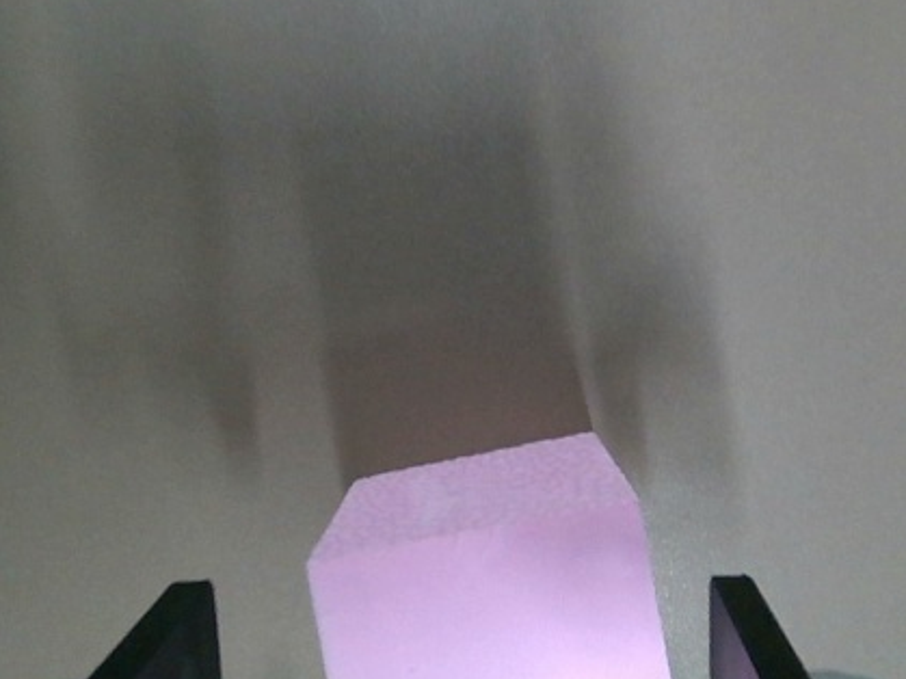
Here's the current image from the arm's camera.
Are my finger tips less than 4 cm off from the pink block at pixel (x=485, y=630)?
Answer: yes
